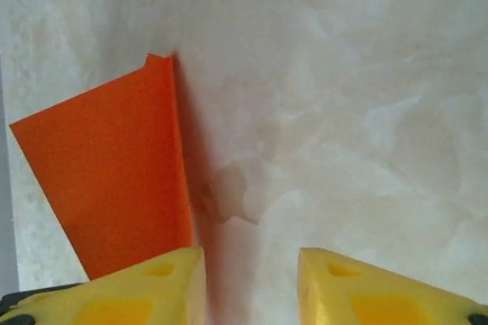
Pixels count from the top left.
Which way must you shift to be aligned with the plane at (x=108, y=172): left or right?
Left!
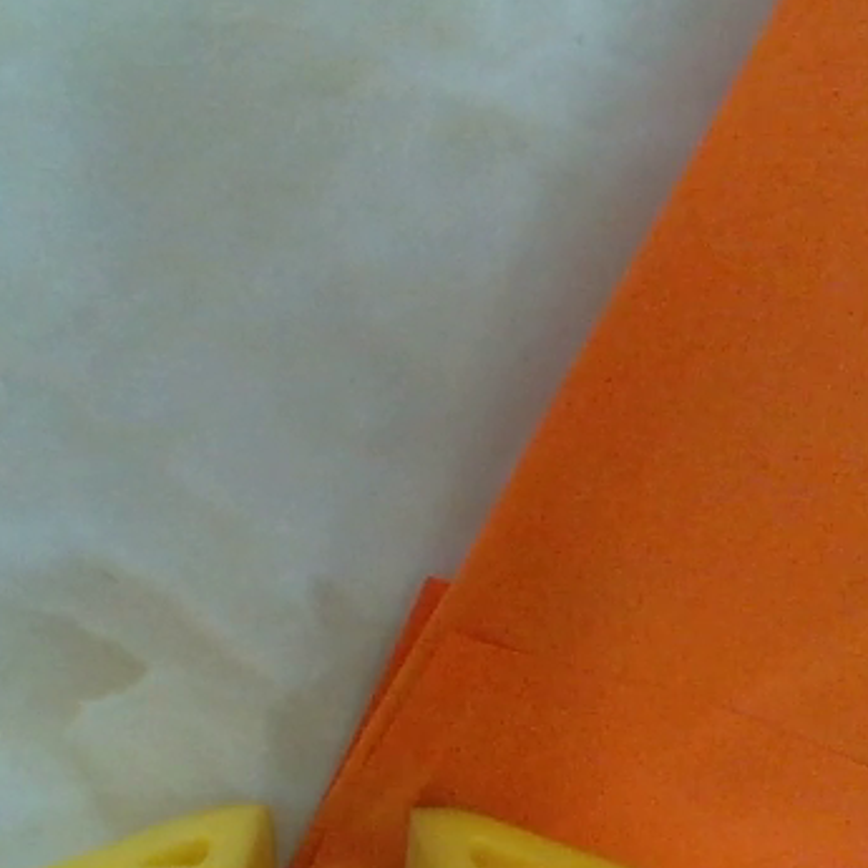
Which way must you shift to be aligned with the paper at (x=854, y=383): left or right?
Right!
